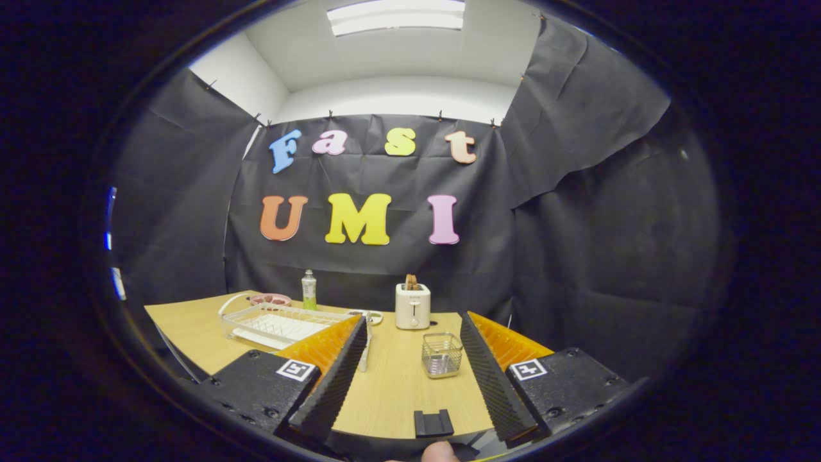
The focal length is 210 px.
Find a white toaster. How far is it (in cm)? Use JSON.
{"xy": [412, 307], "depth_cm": 68.1}
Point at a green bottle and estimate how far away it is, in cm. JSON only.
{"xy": [309, 290], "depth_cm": 74.2}
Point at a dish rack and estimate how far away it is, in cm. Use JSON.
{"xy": [276, 323], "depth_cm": 49.7}
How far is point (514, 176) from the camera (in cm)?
109.4
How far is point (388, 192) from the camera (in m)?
1.135
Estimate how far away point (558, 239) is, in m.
0.693
